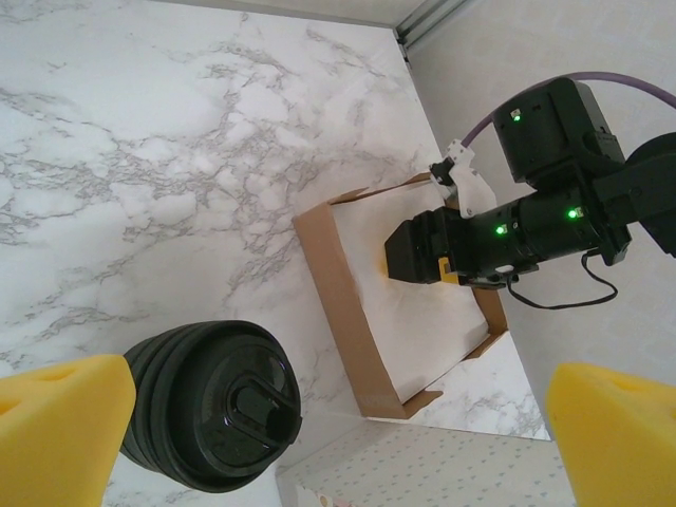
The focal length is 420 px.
Determine if the shallow cardboard tray @ (330, 277) is positioned left of the end effector.
Yes
distance camera the shallow cardboard tray @ (330, 277)
Measure in cm. Number only.
37.9
